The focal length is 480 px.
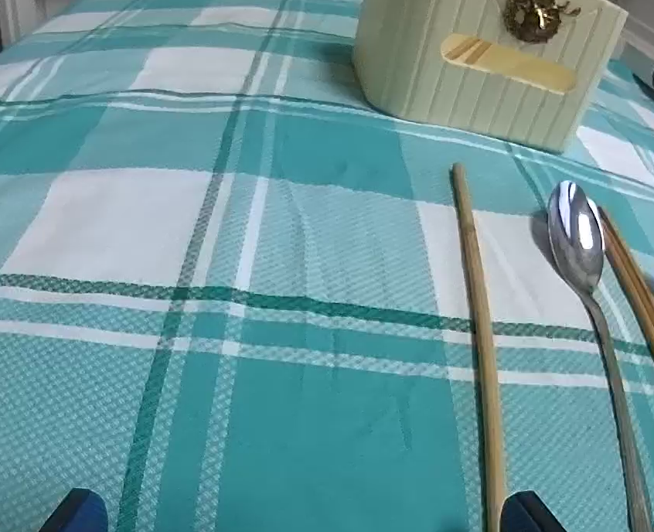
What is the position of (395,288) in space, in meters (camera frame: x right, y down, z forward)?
(0.026, 0.008, 0.184)

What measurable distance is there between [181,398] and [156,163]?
5.26 inches

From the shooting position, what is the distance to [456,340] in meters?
0.17

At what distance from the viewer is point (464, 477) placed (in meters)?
0.13

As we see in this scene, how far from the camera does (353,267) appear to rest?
189 mm

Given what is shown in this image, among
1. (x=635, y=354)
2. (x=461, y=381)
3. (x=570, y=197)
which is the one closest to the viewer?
(x=461, y=381)

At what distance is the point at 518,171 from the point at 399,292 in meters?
0.15

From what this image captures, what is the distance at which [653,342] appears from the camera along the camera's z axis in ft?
0.62

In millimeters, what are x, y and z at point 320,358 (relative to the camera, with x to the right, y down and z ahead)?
(-2, 30, 155)

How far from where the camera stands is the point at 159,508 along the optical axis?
0.358 ft

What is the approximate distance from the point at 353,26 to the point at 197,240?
367mm

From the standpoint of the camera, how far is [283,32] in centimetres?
40.8

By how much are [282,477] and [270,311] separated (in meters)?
0.06

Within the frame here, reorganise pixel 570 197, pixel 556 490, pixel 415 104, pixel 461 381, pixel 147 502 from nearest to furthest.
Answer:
pixel 147 502 < pixel 556 490 < pixel 461 381 < pixel 570 197 < pixel 415 104

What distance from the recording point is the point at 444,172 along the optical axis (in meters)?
0.26

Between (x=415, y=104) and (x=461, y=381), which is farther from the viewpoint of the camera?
(x=415, y=104)

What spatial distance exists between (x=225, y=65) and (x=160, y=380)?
26.6 centimetres

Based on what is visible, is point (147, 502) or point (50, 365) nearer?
point (147, 502)

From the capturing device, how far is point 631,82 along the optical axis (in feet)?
2.15

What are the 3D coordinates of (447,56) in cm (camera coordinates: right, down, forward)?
(7.3, -13.1, 26.7)

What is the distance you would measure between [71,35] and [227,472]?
446 mm

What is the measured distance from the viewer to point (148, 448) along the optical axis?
0.399ft
